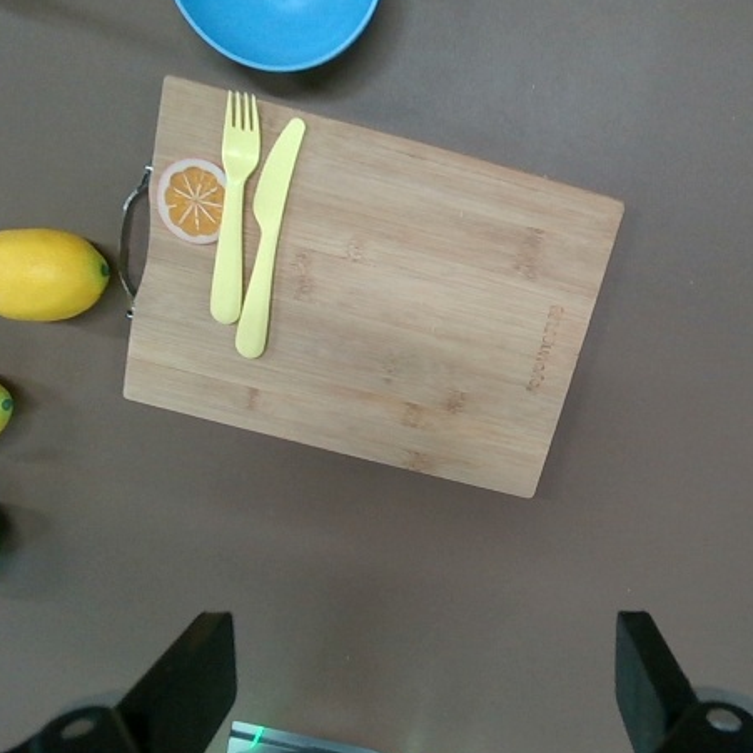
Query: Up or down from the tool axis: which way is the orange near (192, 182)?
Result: up
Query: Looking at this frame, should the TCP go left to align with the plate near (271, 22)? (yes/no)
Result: Yes
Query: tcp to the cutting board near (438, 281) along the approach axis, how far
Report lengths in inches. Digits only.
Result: 12.5
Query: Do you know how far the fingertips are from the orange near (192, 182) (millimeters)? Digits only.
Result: 392
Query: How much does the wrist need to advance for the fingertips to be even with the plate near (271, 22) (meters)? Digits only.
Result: 0.282
